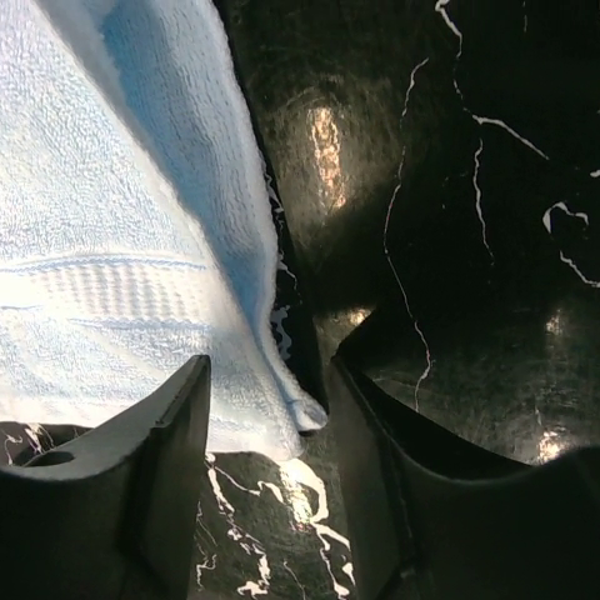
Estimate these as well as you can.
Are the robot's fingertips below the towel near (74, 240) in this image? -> yes
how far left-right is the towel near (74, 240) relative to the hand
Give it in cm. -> left 7.3
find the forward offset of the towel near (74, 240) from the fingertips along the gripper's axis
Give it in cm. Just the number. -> 5.4
